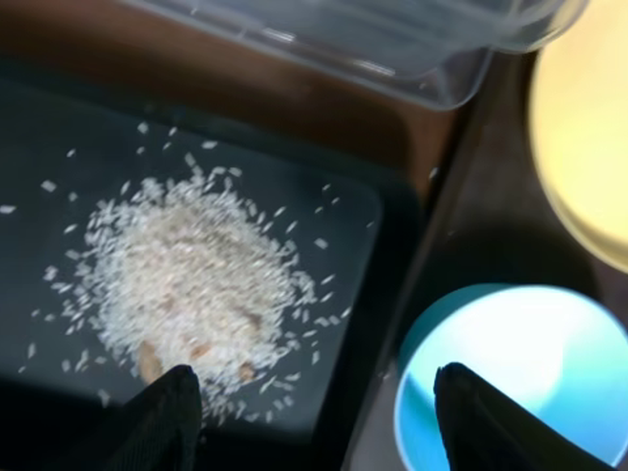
The point at (340, 312) — depth? (in inches)
9.3 inches

How far away from the viewer does the point at (411, 381) sit? (in inches)
9.3 inches

Can you tell how far the point at (60, 360) is from the camera? (in inches)
9.0 inches

Camera-to-point at (518, 366) range? (in inches)
9.3 inches

please estimate depth for the point at (140, 190)
(in inches)
8.6 inches

The point at (102, 52) is how far from the camera? (in inches)
8.2 inches

